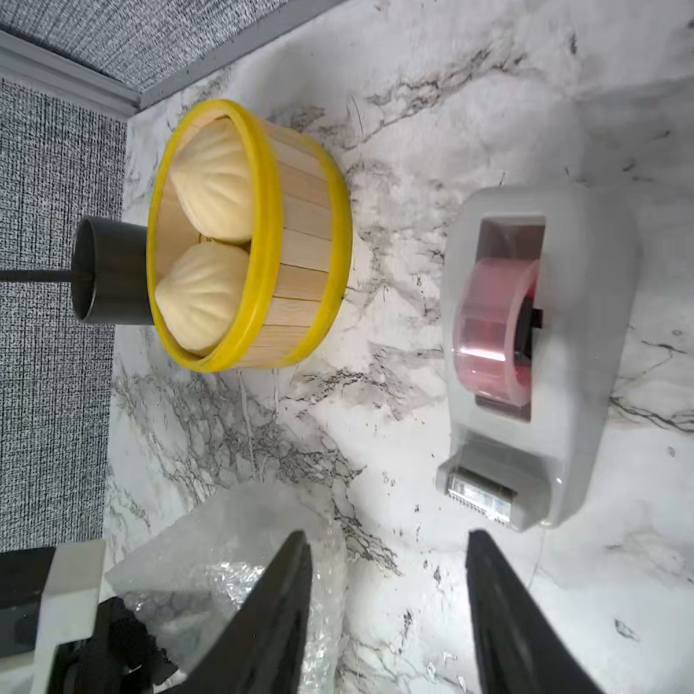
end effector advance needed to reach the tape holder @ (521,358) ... 5.1 centimeters.
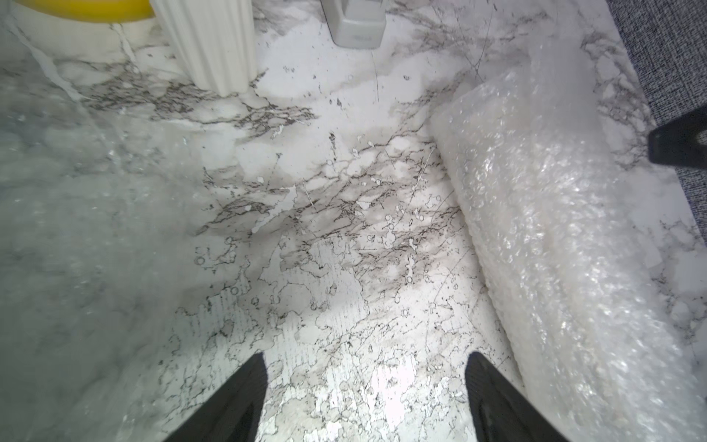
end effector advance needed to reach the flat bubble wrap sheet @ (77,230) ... 7.2 centimeters.
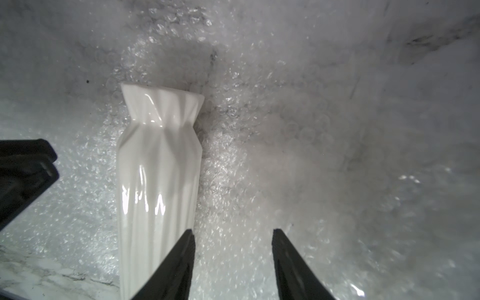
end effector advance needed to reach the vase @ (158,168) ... 3.3 centimeters.
